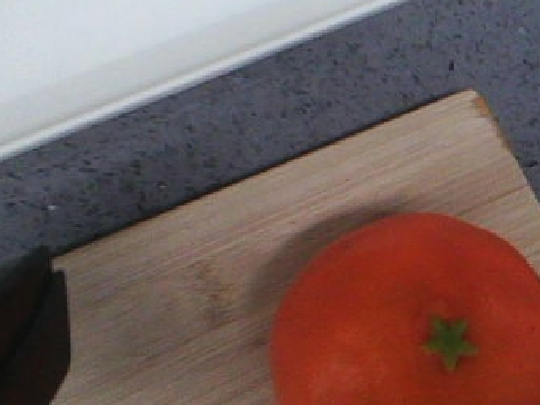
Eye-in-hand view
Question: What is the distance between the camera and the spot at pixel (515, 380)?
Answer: Somewhere near 0.155 m.

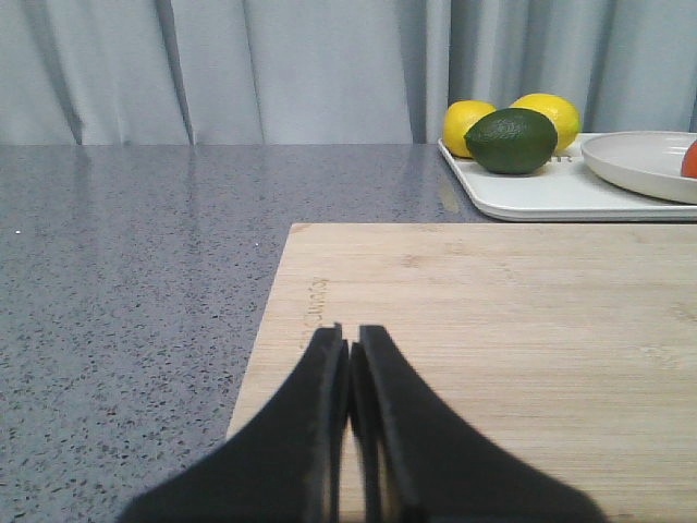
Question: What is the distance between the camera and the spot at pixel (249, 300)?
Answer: Somewhere near 0.317 m.

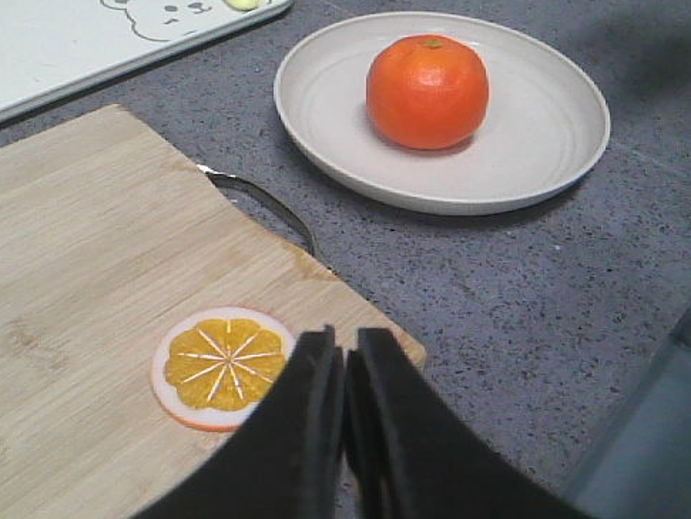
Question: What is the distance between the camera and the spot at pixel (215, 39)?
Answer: Somewhere near 0.492 m.

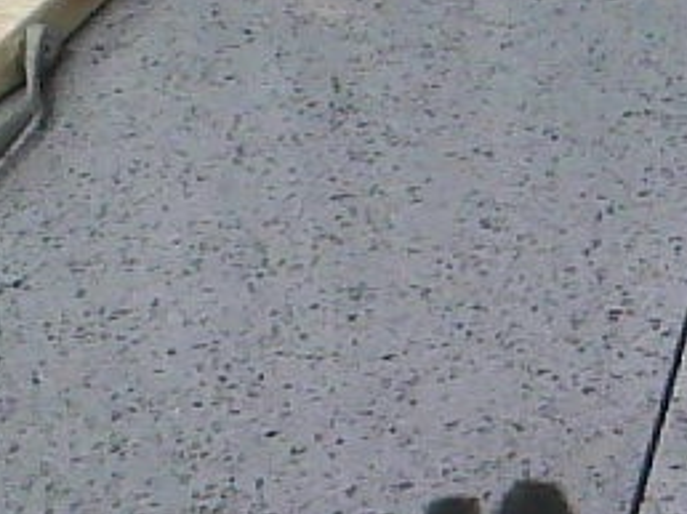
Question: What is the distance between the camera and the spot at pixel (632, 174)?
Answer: Somewhere near 0.344 m.

